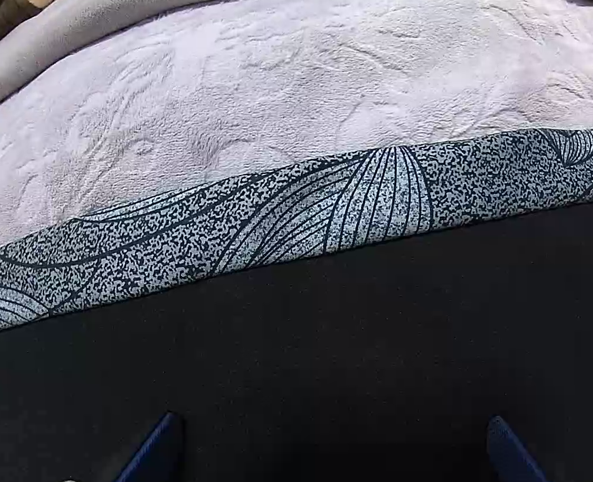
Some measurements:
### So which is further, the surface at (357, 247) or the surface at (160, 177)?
It would be the surface at (160, 177).

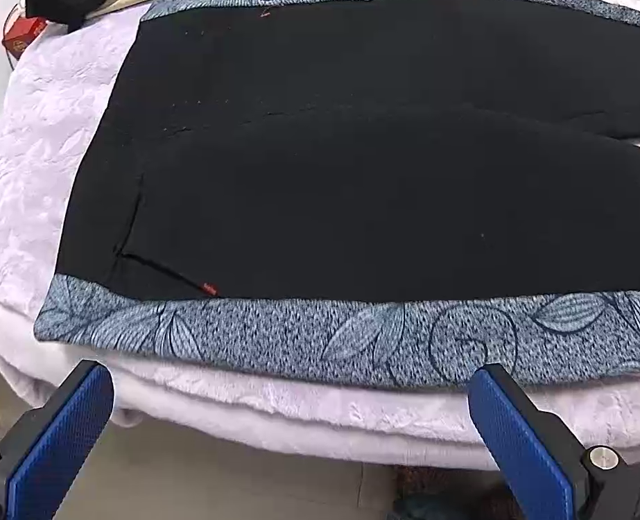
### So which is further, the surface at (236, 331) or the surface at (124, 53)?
It would be the surface at (124, 53).

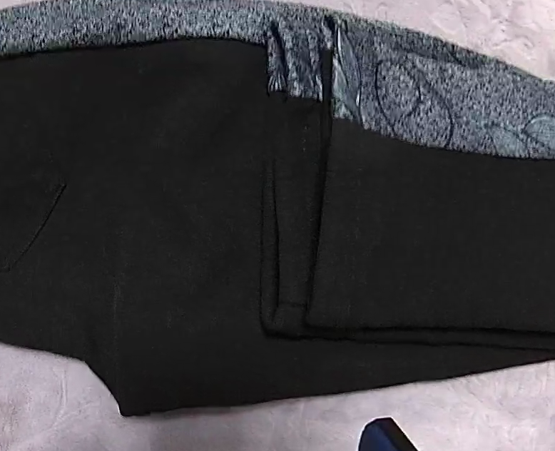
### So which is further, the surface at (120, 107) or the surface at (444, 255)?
It would be the surface at (120, 107).

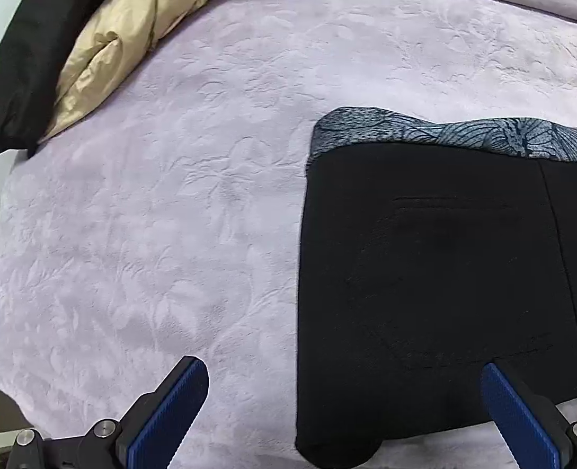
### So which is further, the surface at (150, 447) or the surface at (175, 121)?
It would be the surface at (175, 121).

